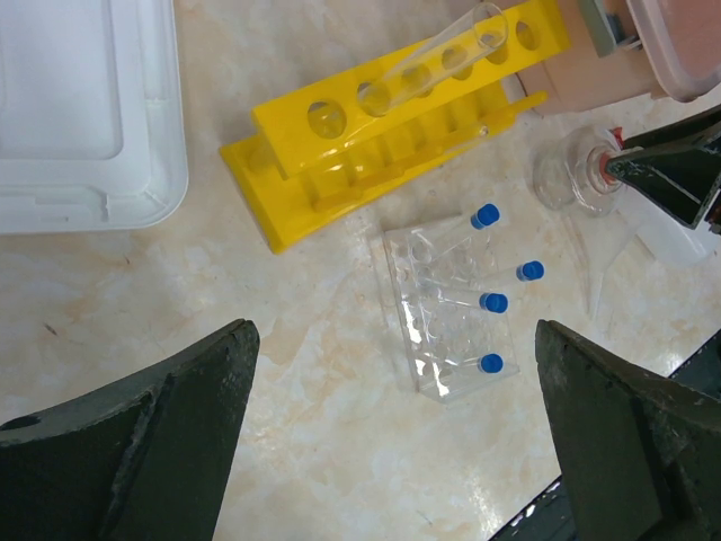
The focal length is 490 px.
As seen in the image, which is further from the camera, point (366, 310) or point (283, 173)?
point (366, 310)

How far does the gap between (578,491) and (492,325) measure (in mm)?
306

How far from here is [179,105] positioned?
30.4 cm

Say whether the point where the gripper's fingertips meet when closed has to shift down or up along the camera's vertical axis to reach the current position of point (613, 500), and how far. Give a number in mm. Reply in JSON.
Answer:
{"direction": "down", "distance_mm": 26}

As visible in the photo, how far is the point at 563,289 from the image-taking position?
17.57 inches

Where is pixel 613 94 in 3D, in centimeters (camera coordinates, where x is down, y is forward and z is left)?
(-13.1, 34.8, -18.9)

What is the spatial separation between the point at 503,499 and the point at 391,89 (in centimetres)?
35.4

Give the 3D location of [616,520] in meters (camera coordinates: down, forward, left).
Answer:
(0.049, 0.091, -0.050)

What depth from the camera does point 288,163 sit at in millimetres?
252

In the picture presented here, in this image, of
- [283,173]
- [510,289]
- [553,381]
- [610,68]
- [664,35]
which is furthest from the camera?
[510,289]

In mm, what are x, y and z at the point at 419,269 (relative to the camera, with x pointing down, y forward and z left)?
(0, 384, -47)

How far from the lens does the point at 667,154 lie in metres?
0.319

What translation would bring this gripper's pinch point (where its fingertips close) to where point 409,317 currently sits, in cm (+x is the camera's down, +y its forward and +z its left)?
(1.7, 23.2, -2.8)

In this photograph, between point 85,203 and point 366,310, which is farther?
point 366,310

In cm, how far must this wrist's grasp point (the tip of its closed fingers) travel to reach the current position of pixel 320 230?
21.4

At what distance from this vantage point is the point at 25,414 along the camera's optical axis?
11.26 inches

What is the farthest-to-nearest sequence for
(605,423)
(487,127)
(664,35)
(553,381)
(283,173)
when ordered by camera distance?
(487,127) → (664,35) → (283,173) → (553,381) → (605,423)

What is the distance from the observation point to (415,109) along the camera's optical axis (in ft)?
0.930

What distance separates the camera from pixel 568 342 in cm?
11.9

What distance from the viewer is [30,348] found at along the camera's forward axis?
11.32 inches

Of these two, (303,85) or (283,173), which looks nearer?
(283,173)

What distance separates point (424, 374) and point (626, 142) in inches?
9.68

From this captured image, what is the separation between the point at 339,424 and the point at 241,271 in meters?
0.132

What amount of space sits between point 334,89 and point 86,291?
0.187 m

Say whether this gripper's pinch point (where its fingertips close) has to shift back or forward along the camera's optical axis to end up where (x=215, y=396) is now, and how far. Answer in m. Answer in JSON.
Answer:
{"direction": "back", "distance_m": 0.031}

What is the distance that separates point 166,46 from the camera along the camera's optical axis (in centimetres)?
30.5

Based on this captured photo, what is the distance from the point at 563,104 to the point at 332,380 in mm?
294
